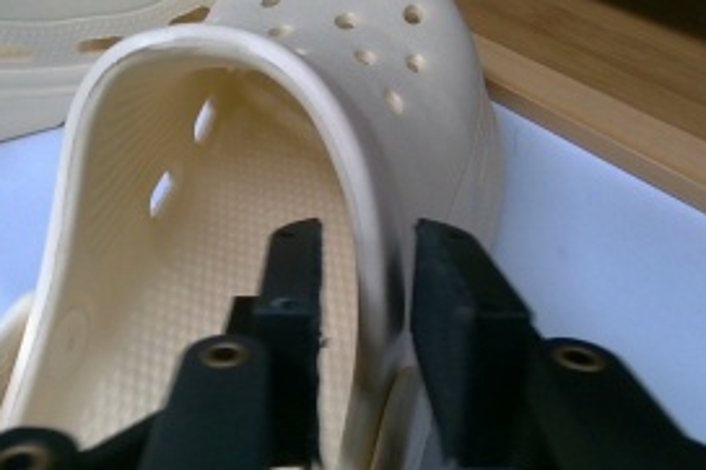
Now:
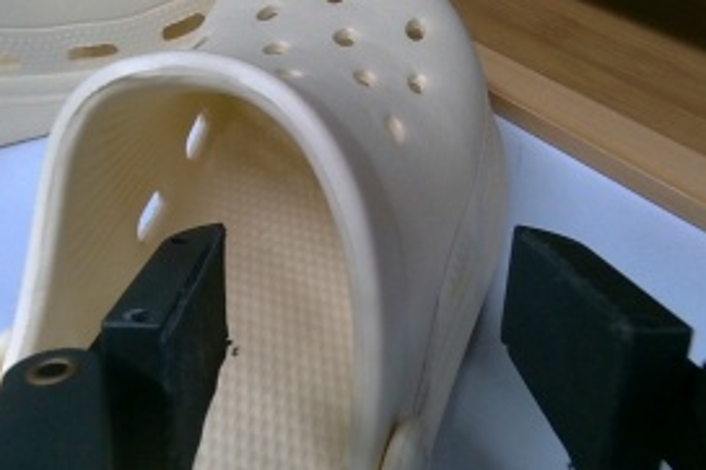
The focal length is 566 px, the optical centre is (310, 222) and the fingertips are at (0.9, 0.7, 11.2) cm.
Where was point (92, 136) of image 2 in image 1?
[110, 107]
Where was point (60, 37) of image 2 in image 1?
[71, 30]
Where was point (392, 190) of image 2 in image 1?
[391, 152]
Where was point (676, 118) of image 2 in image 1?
[664, 100]
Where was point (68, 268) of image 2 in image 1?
[88, 233]
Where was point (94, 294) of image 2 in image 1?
[111, 264]
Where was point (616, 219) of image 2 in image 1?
[606, 196]
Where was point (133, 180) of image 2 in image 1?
[147, 155]
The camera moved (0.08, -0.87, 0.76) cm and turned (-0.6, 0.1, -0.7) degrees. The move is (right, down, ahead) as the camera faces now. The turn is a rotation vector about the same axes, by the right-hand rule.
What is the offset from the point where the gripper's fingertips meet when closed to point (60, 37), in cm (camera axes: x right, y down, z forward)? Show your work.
Same point in image 1: (71, 30)
Lens distortion: small
With the camera's turn undone = (71, 30) rotated by (0.6, -0.1, 0.7) degrees = (71, 20)
Parallax in y = 20 - 37 = -17 px
Pixels from centre = 20 - 222 = -202 px
Depth = (focal length * move down - pixels from centre * move ahead) / parallax = (566 * (-0.87) - (-202) * 0.76) / (-17) = (-492.42 - (-153.52)) / (-17) = -338.9 / (-17) = 19.9 cm
Right of the camera = (x - centre x) * depth / focal length = (60 - 310) * 19.9 / 566 = -8.8 cm
Down from the camera = (y - centre y) * depth / focal length = (37 - 222) * 19.9 / 566 = -6.5 cm
Offset = (right, down, depth) - fingertips = (-8.8, -6.5, 19.9) - (0.9, 0.7, 11.2) = (-9.7, -7.2, 8.7) cm
If I closed now, would that point be between the fingertips? no
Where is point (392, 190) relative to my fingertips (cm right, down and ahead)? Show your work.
Same point in image 1: (391, 152)
Lens distortion: small
With the camera's turn undone = (391, 152) rotated by (0.6, -0.1, 0.7) degrees = (391, 147)
Parallax in y = 147 - 190 = -43 px
Pixels from centre = 147 - 222 = -75 px
Depth = (focal length * move down - pixels from centre * move ahead) / parallax = (566 * (-0.87) - (-75) * 0.76) / (-43) = (-492.42 - (-57)) / (-43) = -435.42 / (-43) = 10.1 cm
Right of the camera = (x - centre x) * depth / focal length = (392 - 310) * 10.1 / 566 = 1.5 cm
Down from the camera = (y - centre y) * depth / focal length = (190 - 222) * 10.1 / 566 = -0.6 cm
Offset = (right, down, depth) - fingertips = (1.5, -0.6, 10.1) - (0.9, 0.7, 11.2) = (0.6, -1.3, -1.1) cm
If I closed now, would that point be between the fingertips? maybe
